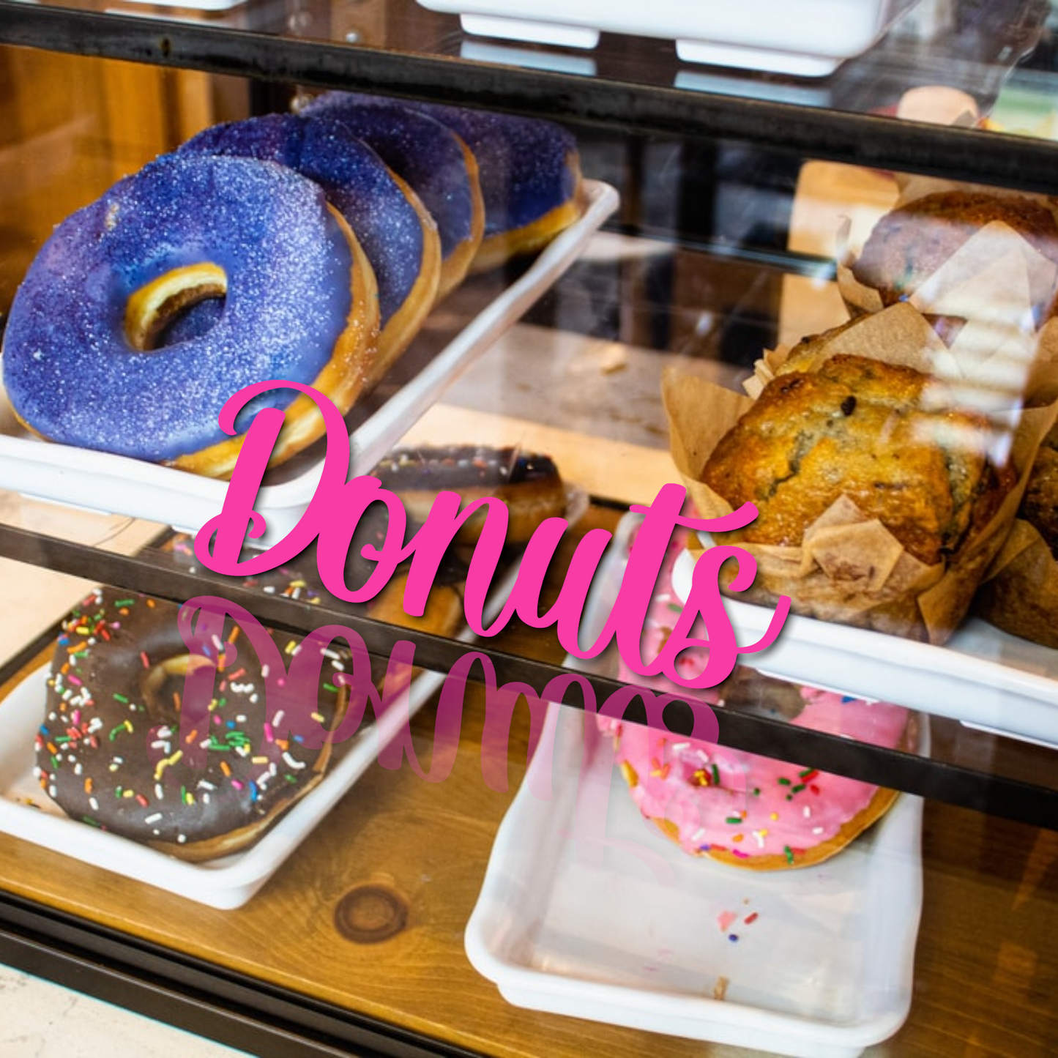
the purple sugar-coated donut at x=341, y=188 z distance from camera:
59.9 centimetres
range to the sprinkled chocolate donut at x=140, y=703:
70.1 centimetres
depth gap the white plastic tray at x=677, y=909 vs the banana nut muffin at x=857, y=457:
12.1 centimetres
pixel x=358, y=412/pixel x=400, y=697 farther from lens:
pixel x=400, y=697
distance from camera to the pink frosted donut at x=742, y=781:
66.2 centimetres
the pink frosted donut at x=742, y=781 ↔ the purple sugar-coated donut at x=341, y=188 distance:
23.3 centimetres
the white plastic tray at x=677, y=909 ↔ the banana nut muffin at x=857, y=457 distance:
19.2 centimetres
